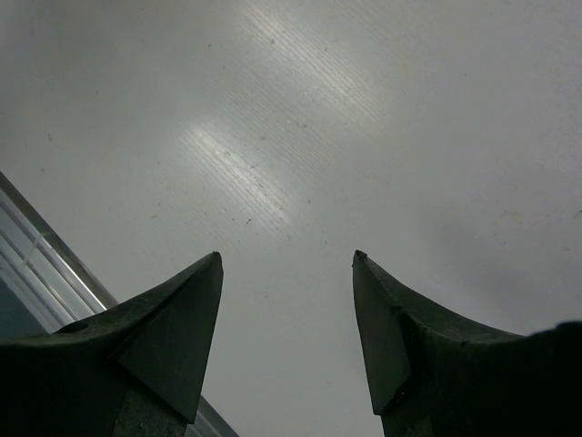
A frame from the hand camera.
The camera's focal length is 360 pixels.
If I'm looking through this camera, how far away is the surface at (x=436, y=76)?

Somewhere near 28.7 cm.

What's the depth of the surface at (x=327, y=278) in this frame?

Its depth is about 32.8 cm.

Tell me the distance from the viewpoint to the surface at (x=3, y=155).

Maybe 43.1 cm.

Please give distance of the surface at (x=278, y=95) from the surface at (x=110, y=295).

Around 28.9 cm, point to point.

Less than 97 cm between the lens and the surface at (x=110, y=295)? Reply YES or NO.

YES

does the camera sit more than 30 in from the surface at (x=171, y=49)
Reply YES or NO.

NO

